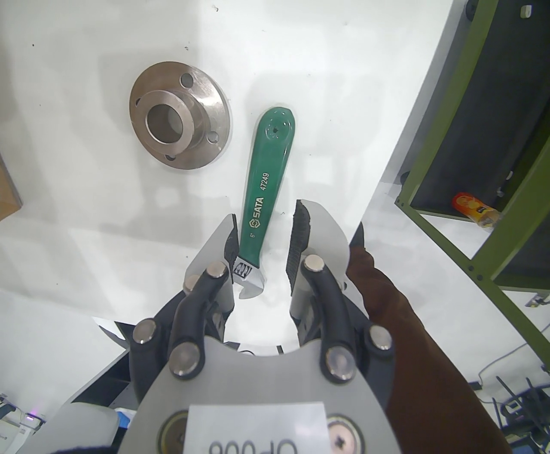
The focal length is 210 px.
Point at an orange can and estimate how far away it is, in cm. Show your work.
Pixel: (475, 209)
Endpoints: (469, 219), (480, 200)
Span in the image = √((480 - 469)² + (219 - 200)²) = 22 px
Real span ≈ 6.3 cm
Distance from the camera = focal length · real span / span in the image = 210 · 6.3 / 22 = 60.1 cm
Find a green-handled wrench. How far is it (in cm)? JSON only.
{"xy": [263, 184], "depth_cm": 12.6}
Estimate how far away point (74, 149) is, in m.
0.133
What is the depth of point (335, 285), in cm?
7.4
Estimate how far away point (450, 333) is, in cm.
118.4
